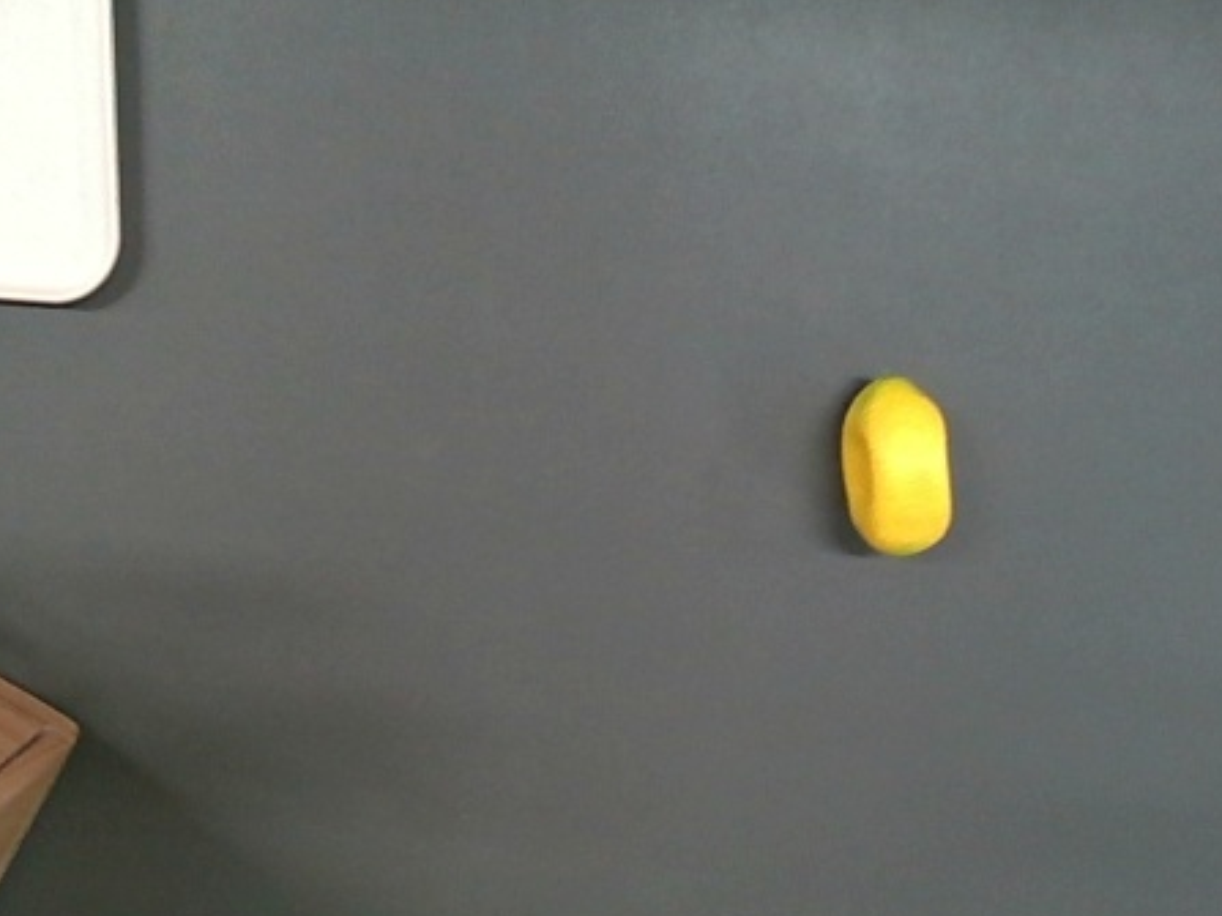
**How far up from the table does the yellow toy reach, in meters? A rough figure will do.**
0.05 meters.

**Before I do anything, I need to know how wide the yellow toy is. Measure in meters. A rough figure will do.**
0.05 meters.

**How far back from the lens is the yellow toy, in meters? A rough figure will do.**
0.48 meters.

